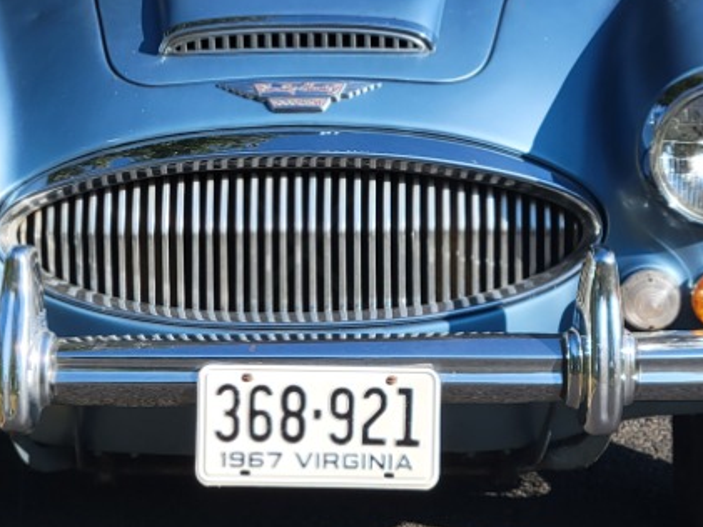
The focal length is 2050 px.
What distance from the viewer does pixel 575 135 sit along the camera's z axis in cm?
330

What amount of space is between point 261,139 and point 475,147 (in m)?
0.34

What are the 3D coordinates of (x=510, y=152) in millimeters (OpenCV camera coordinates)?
(252, -176, 3254)

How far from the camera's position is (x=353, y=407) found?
3.11 m

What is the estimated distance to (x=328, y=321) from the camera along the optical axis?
10.6 ft

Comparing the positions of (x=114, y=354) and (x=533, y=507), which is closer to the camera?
(x=114, y=354)

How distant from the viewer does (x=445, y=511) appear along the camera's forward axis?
153 inches

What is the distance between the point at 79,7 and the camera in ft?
11.9

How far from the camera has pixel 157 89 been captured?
10.9 ft

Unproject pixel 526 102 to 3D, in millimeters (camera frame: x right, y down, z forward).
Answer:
(285, -261, 3322)

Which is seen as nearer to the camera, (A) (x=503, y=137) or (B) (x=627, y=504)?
(A) (x=503, y=137)

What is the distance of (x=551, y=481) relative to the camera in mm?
4052

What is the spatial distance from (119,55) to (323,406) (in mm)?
740

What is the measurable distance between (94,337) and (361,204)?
1.52ft

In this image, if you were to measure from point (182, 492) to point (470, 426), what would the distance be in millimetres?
888

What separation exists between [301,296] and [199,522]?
779 mm

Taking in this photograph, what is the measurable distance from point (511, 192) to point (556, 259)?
0.13m

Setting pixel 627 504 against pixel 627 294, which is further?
pixel 627 504

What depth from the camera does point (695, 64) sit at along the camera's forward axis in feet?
10.8

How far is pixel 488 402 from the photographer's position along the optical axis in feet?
10.2

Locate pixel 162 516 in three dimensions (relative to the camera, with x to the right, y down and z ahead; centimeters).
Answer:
(-35, 47, 389)
